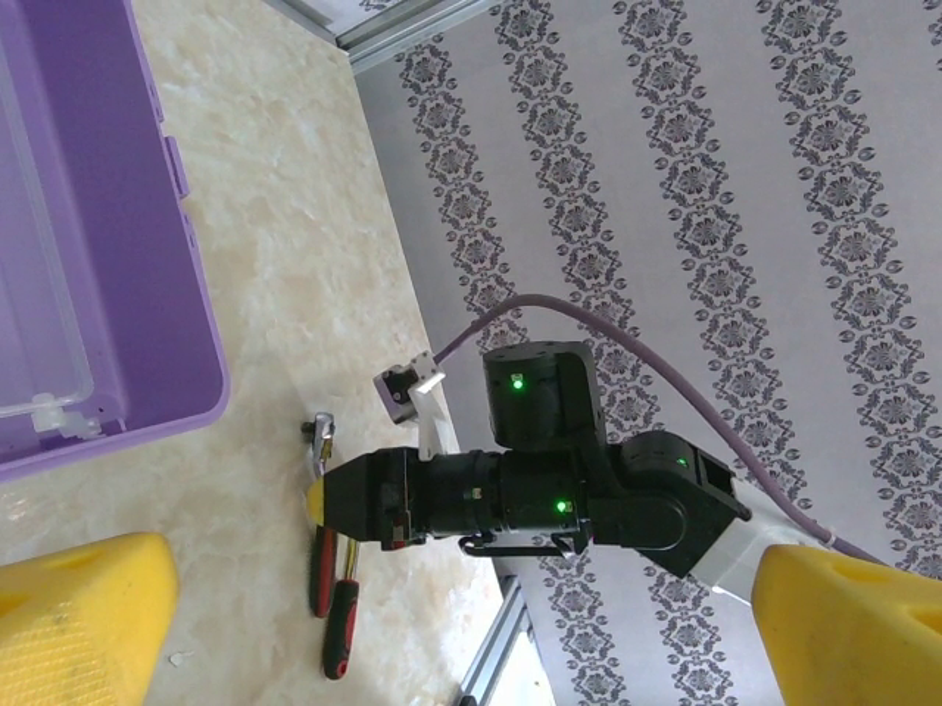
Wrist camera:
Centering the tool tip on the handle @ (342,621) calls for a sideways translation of 3.5 inches left.
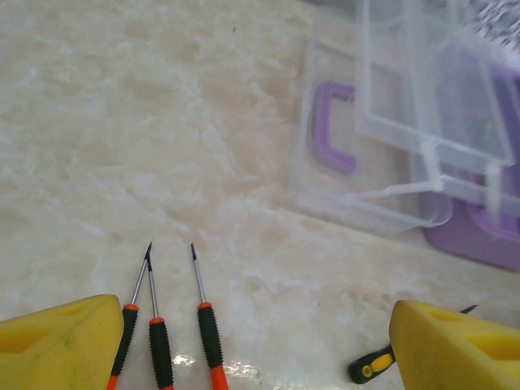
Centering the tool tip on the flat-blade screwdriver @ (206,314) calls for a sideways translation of 1.5 inches left.
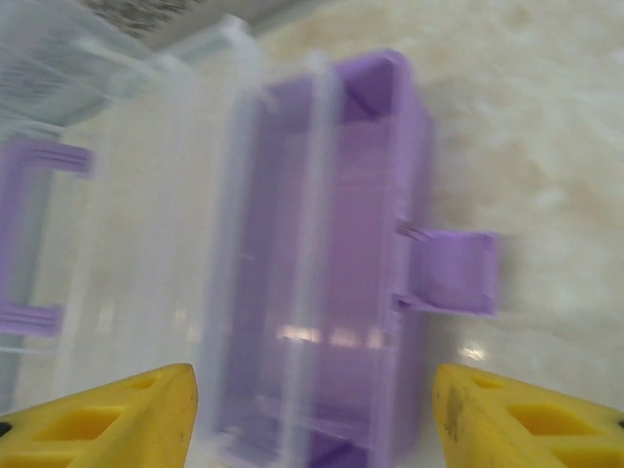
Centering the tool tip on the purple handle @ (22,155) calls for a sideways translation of 7.3 inches left.
